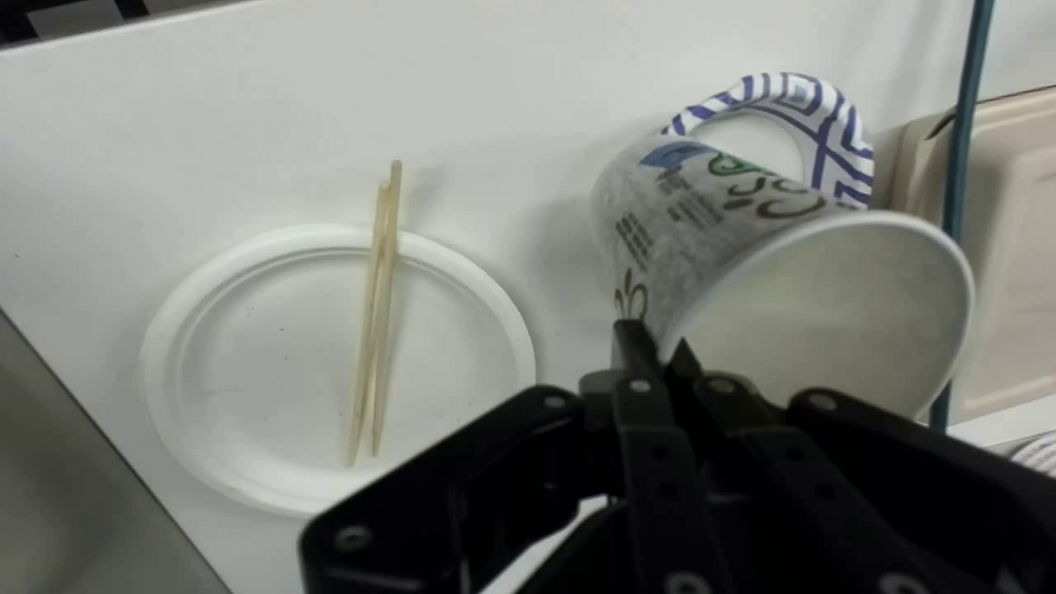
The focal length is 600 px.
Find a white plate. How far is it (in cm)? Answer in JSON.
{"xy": [247, 357], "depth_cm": 35.9}
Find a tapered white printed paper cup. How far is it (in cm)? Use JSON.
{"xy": [812, 289], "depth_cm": 19.9}
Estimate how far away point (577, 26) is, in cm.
30.0
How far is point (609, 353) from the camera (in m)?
0.411
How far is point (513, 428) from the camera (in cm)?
11.1
